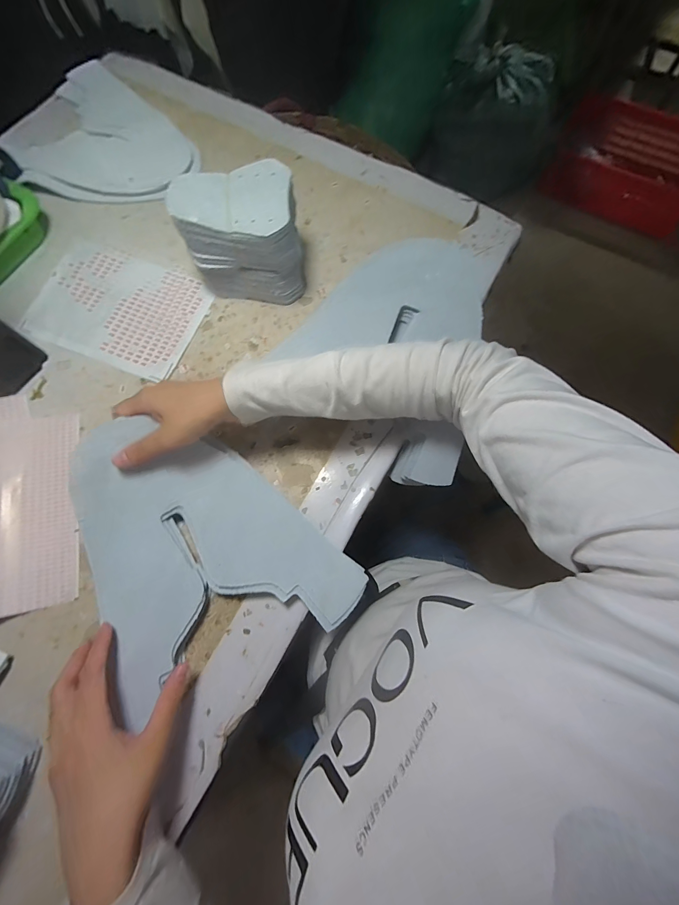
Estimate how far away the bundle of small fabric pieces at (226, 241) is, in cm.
38.8
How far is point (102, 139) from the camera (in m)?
0.481
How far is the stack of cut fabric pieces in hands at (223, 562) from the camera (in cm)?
32.9
